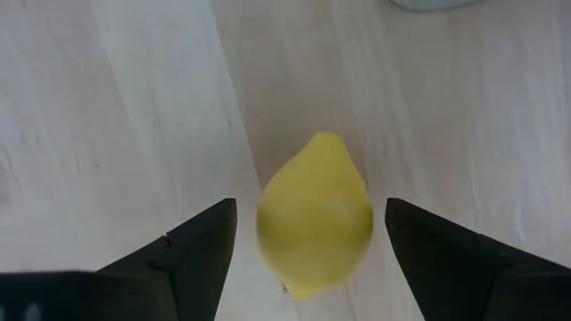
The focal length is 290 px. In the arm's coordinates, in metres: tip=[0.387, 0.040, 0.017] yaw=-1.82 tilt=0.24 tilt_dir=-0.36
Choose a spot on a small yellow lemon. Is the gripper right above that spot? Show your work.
Small yellow lemon: at (314, 214)
Spot straight below the gripper: (314, 214)
Gap right in the image ≈ -0.002 m
Gap up in the image ≈ 0.005 m
Image right, in the arm's axes = (cos(yaw), sin(yaw)) = (cos(-1.82), sin(-1.82)) = (-0.247, -0.969)
Image up, in the arm's axes = (-sin(yaw), cos(yaw)) = (0.969, -0.247)
Move = gap right · image right + gap up · image up = -0.002 · (-0.247, -0.969) + 0.005 · (0.969, -0.247) = (0.005, 0.001) m
New position = tip + move = (0.387, 0.040) + (0.005, 0.001) = (0.392, 0.041) m
Length of the move = √(0.005² + 0.001²) = 0.005 m
Lined up (within 0.02 m)? 0.005 < 0.02, so yes
